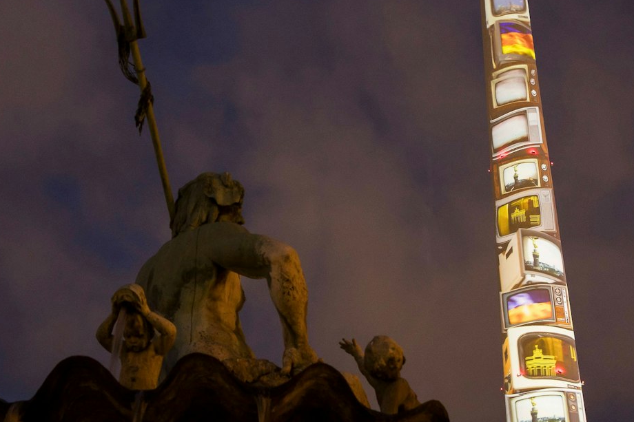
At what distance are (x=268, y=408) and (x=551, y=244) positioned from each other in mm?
32572

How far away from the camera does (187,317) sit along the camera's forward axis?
732 cm

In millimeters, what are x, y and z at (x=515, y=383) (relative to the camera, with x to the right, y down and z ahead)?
(6973, 6092, 35020)

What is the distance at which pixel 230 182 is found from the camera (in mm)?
8146

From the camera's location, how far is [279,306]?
23.0ft

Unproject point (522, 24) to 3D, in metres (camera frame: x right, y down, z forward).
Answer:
(8.53, -7.79, 41.63)

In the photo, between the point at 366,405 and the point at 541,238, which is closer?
the point at 366,405

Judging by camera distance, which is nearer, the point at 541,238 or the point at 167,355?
the point at 167,355

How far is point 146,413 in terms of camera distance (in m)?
5.72

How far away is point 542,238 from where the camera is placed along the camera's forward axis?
37052 millimetres

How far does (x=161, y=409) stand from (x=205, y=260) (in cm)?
188

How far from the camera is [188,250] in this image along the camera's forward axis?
7520mm

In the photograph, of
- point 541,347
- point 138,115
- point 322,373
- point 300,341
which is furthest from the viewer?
point 541,347

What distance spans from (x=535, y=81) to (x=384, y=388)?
3482 cm

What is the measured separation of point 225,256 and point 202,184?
3.24ft

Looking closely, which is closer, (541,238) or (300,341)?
(300,341)

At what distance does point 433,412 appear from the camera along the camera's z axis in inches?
239

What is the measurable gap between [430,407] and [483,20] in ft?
125

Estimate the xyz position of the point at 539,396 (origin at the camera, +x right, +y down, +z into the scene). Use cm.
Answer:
(766, 643, 3443)

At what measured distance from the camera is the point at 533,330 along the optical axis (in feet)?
116

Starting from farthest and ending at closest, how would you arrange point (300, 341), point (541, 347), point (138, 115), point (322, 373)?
point (541, 347), point (138, 115), point (300, 341), point (322, 373)

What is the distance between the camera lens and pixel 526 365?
115 ft

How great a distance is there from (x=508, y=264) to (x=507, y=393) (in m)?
4.81
